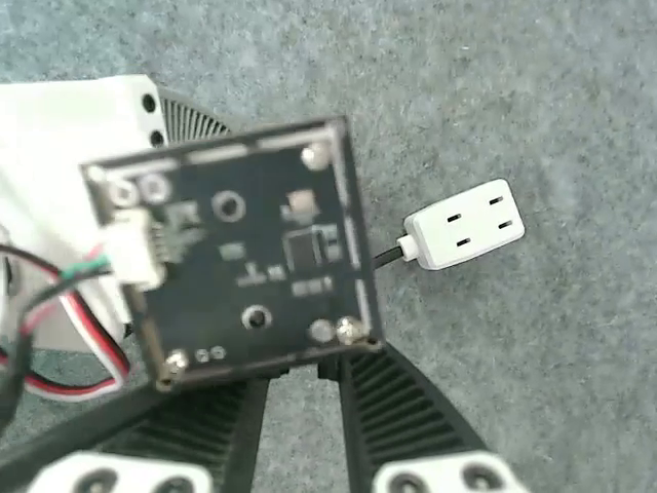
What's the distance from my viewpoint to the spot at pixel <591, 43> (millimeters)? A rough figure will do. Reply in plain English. Close to 240 mm.
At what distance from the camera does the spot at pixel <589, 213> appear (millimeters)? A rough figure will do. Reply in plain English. The spot at pixel <589, 213> sits about 246 mm away.
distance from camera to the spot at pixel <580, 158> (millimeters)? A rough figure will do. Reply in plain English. Its depth is about 243 mm.
